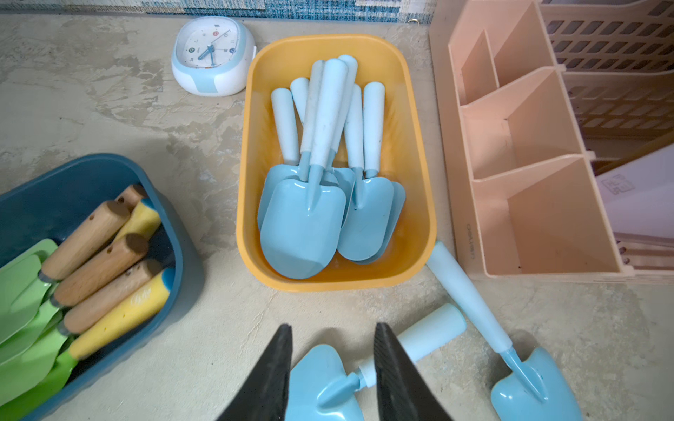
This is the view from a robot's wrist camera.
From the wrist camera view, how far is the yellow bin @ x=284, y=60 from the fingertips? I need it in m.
0.276 m

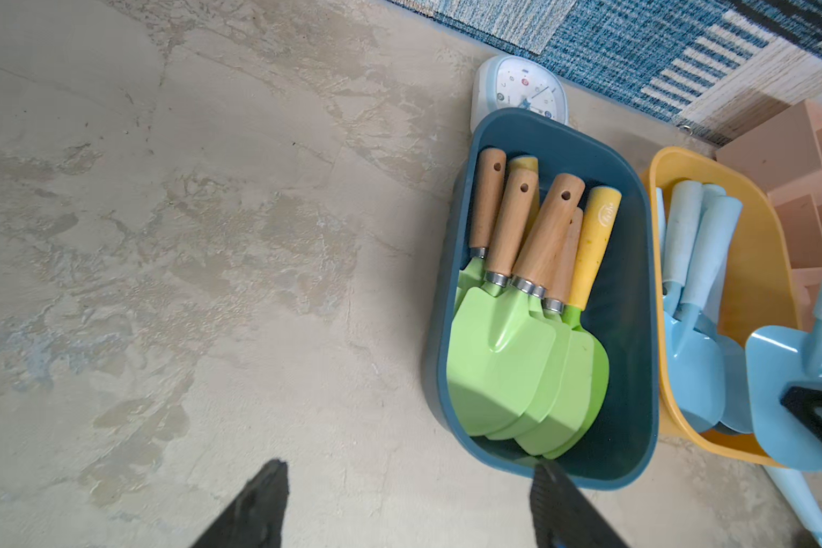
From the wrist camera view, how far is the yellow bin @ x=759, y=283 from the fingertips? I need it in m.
0.414 m

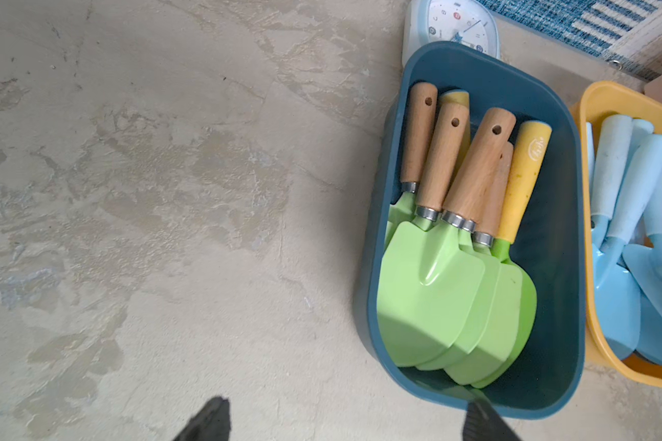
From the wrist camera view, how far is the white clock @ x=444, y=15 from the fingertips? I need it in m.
0.329 m

